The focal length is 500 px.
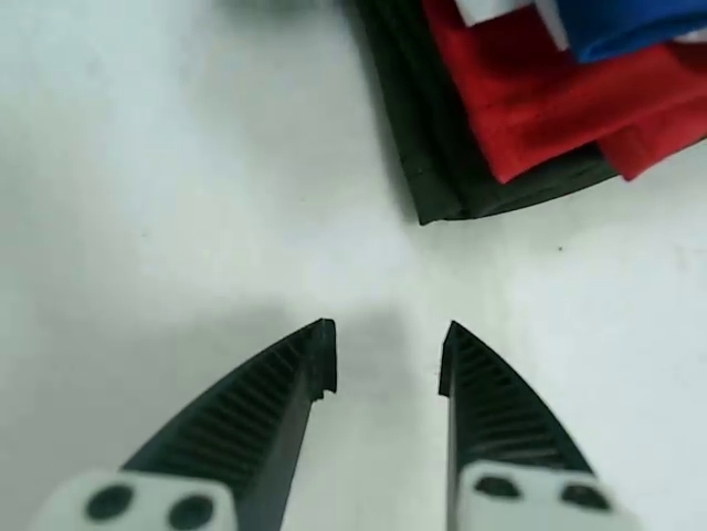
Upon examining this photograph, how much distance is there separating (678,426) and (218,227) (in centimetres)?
13.5

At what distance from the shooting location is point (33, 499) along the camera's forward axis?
124 millimetres

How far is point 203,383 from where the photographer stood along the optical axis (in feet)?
0.423

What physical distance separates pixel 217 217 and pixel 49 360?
2.19 inches

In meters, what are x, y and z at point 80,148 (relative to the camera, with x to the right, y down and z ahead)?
(-0.075, -0.031, 0.133)

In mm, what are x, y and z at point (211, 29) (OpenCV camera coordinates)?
(-42, -65, 137)

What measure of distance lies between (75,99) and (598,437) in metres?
0.166

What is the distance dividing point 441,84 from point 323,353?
2.81 inches

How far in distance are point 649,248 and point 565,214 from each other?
2.5 centimetres

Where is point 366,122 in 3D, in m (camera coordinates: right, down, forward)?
(0.001, -0.039, 0.136)

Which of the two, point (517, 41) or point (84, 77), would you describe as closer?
point (517, 41)

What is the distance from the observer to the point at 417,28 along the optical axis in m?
0.121

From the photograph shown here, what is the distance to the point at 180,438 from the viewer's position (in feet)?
0.288

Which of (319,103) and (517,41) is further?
(319,103)

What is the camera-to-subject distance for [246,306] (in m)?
0.131

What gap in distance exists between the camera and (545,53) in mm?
109

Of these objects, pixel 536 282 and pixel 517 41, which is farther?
pixel 536 282

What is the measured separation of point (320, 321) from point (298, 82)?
6.6 cm

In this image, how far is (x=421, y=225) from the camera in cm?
12.9

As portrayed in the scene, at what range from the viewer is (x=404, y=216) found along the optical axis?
13.5 cm

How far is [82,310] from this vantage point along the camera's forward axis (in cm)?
12.9
